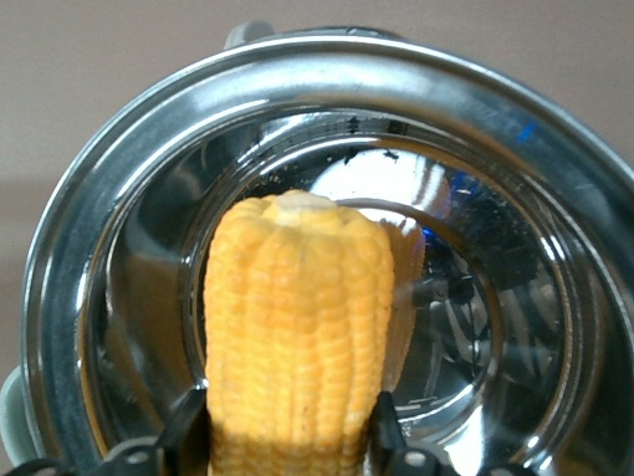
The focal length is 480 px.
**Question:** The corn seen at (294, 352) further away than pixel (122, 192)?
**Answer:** no

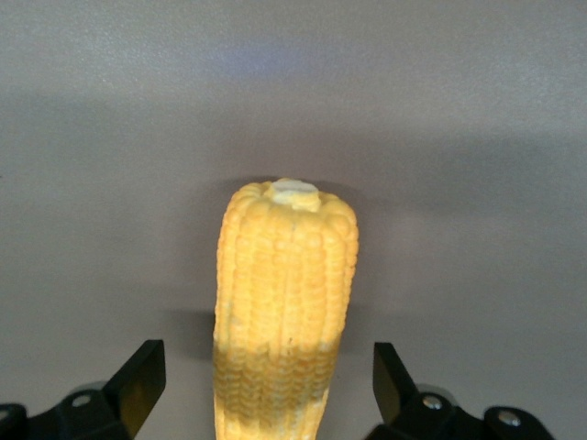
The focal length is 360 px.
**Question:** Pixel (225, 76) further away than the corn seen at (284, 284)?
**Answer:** yes

